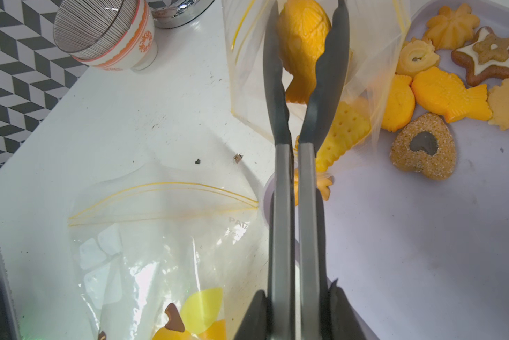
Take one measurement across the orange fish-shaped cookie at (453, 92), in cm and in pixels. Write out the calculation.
Physical size ~ 3.4 cm
Endpoints: (444, 119), (459, 78)
Size in the image = sqrt((459 - 444)**2 + (119 - 78)**2) = 44 px
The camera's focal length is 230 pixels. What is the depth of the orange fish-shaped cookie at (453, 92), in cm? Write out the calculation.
Depth = focal length * physical size / size in the image = 230 * 3.4 / 44 = 17.8 cm
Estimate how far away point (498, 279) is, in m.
0.162
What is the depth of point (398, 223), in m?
0.189
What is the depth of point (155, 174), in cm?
27.4
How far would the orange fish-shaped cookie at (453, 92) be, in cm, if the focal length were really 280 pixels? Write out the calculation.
Depth = focal length * physical size / size in the image = 280 * 3.4 / 44 = 21.6 cm
